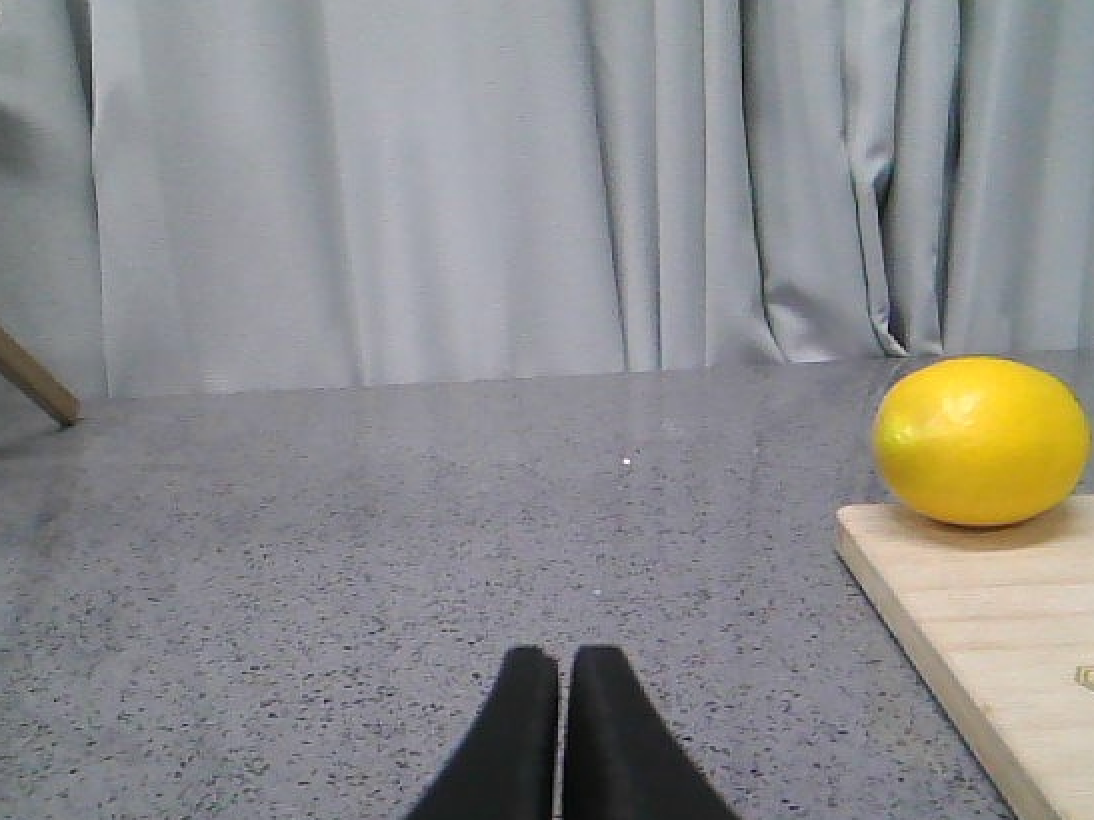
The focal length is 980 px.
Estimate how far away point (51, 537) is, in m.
0.475
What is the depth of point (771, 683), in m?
0.321
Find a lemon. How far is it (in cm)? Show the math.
Location: (979, 439)
Edge pixels: (982, 357), (982, 525)
Size in pixels = 525 - 357 = 168 px
Real size ≈ 6.3 cm
Depth = focal length · real size / size in pixels = 980 · 6.3 / 168 = 36.8 cm
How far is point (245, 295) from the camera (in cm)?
70.9
